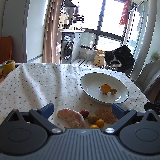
**I want to know how far the small brown fruit at (113, 91) is from the camera. Tell me briefly.**
Its depth is about 36.5 cm.

**depth check: the yellow tape roll at (8, 66) beyond point (144, 74)?**
nope

**Find the distance between the red fruit at (84, 113) and the camera. Tell me briefly.**
I'd say 25.4 cm.

**Let me know the depth of the white bowl at (121, 90). Tell me briefly.**
I'd say 37.7 cm.

**Quick one: depth of point (127, 55)? Tell me briefly.**
It's 113.5 cm away.

**If I'm looking through this camera, how far away is point (92, 39)? Tell me briefly.**
It's 271.9 cm away.

**Given point (37, 41) and point (108, 19), return the one closer to the camera. Tell me briefly.**
Point (37, 41), it seems.

